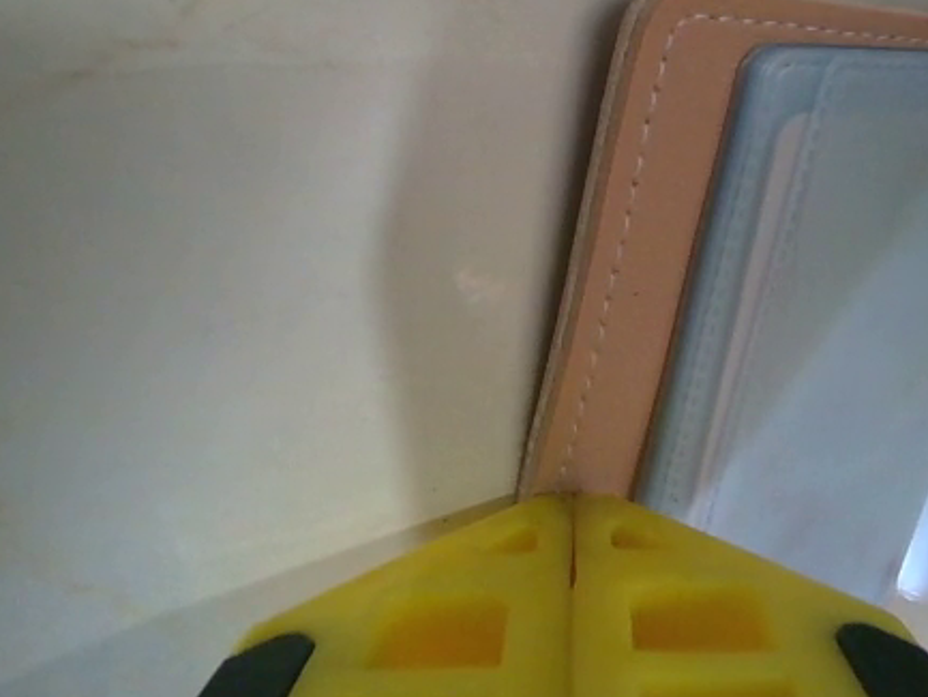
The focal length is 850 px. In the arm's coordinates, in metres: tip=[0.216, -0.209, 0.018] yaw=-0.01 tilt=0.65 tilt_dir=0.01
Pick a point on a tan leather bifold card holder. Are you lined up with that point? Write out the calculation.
Tan leather bifold card holder: at (684, 43)
Spot straight below the gripper: (562, 528)
Gap right in the picture ≈ 0.012 m
Gap up in the picture ≈ 0.054 m
Picture right, in the arm's axes = (cos(yaw), sin(yaw)) = (cos(-0.01), sin(-0.01)) = (1.000, -0.010)
Picture up, in the arm's axes = (-sin(yaw), cos(yaw)) = (0.010, 1.000)
Move = gap right × picture right + gap up × picture up = 0.012 × (1.000, -0.010) + 0.054 × (0.010, 1.000) = (0.013, 0.054) m
New position = tip + move = (0.216, -0.209) + (0.013, 0.054) = (0.229, -0.155) m
Distance to move = √(0.013² + 0.054²) = 0.056 m
Lined up (within 0.02 m)? 0.056 ≥ 0.02, so no
